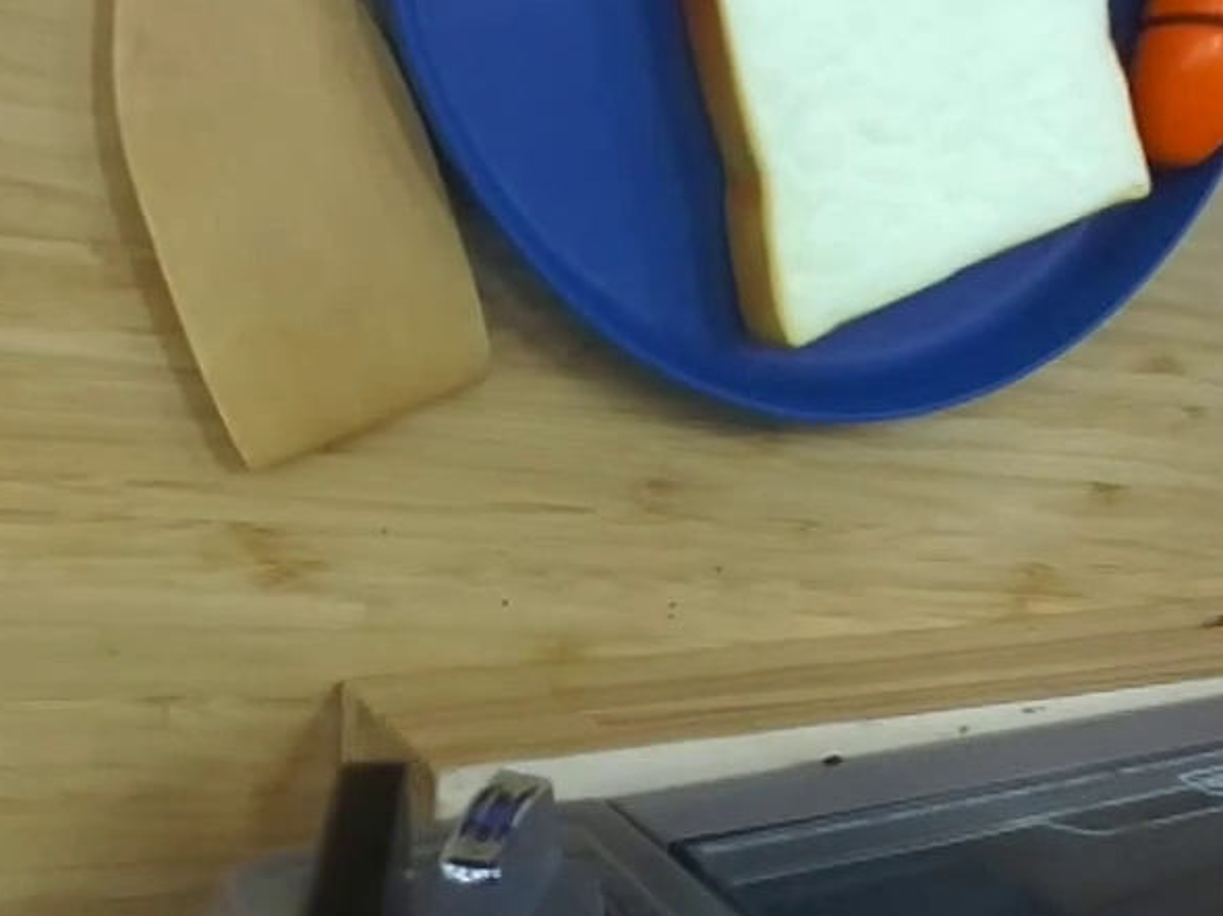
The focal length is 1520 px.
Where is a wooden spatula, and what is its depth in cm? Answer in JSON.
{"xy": [270, 125], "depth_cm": 30.2}
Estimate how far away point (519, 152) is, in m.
0.33
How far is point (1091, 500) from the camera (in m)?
0.43
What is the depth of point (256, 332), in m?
0.31
